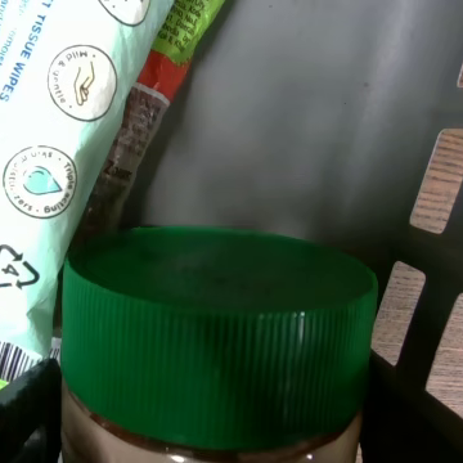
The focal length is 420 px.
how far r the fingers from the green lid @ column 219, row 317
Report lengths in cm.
Roughly 3.8 cm

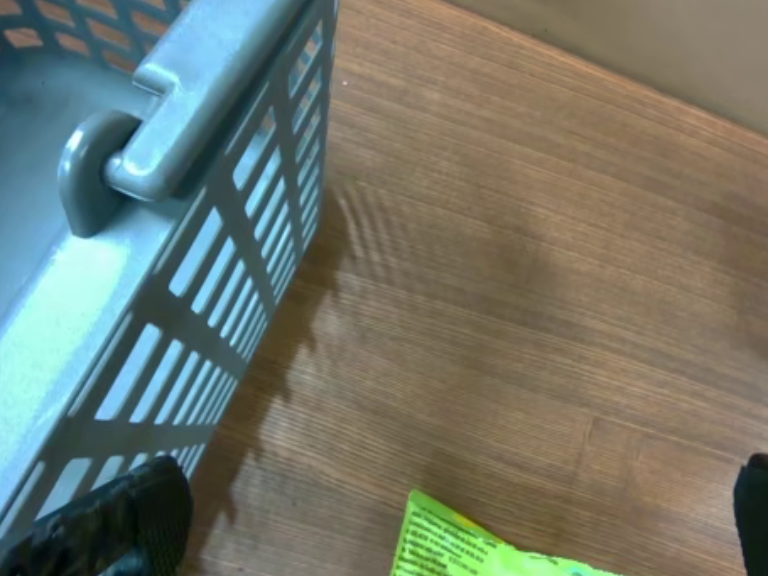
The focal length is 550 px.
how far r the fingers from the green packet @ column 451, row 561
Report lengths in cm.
Roughly 24.6 cm

